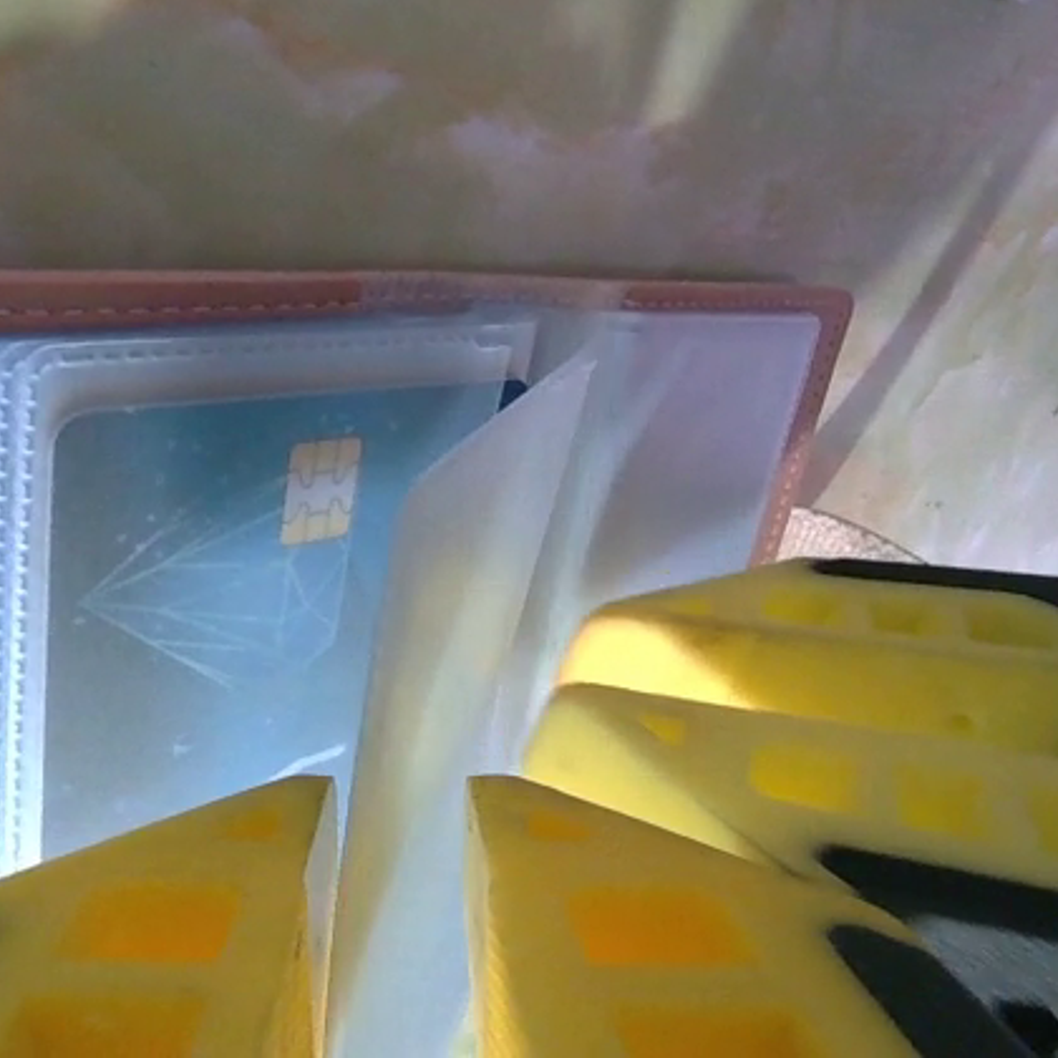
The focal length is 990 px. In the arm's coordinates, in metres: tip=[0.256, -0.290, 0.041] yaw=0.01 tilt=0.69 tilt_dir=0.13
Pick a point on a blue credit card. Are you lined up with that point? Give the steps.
Blue credit card: at (222, 530)
Spot straight below the gripper: (276, 653)
Gap right in the picture ~ -0.006 m
Gap up in the picture ~ 0.017 m
Picture right, in the arm's axes = (cos(yaw), sin(yaw)) = (cos(0.01), sin(0.01)) = (1.000, 0.010)
Picture up, in the arm's axes = (-sin(yaw), cos(yaw)) = (-0.010, 1.000)
Move = gap right * picture right + gap up * picture up = -0.006 * (1.000, 0.010) + 0.017 * (-0.010, 1.000) = (-0.006, 0.017) m
Target = tip + move = (0.256, -0.290) + (-0.006, 0.017) = (0.250, -0.273) m
Distance to move = sqrt((-0.006)**2 + 0.017**2) = 0.018 m
Lined up (within 0.02 m)? 0.018 < 0.02, so yes
